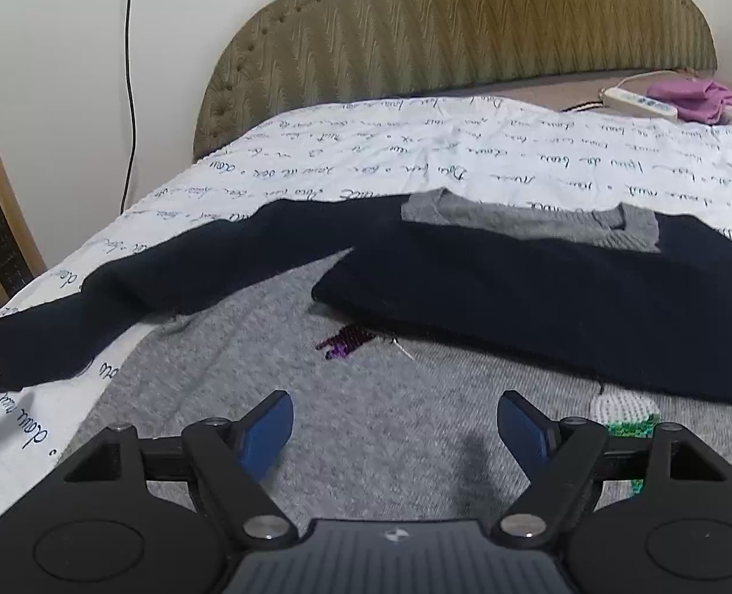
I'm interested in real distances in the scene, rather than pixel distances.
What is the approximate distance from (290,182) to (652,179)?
1.264 ft

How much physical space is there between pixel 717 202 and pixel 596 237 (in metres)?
0.17

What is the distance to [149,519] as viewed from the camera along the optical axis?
0.178ft

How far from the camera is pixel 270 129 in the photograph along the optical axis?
66.8 centimetres

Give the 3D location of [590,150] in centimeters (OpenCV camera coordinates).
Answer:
(25.1, -16.7, 42.6)

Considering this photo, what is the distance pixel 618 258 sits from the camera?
0.767ft

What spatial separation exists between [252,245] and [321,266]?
61mm

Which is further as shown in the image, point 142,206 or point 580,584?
point 142,206

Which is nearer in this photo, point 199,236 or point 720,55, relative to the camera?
point 199,236

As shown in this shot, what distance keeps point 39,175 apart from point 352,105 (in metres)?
0.69

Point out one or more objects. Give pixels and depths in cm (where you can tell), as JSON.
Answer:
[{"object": "olive headboard", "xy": [458, 4], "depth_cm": 86.6}, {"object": "black cable", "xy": [128, 80]}, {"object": "grey collar", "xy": [534, 223], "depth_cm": 29.8}, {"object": "remote", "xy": [640, 103], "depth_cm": 69.1}]

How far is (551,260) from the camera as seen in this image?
0.24 meters

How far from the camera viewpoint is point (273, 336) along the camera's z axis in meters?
0.24

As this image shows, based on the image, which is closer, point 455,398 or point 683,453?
point 683,453

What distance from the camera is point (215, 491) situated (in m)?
0.07

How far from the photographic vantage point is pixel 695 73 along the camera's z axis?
1208 millimetres

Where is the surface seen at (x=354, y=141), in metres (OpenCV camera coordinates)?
(-0.017, -0.206, 0.555)

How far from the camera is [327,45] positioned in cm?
82.7
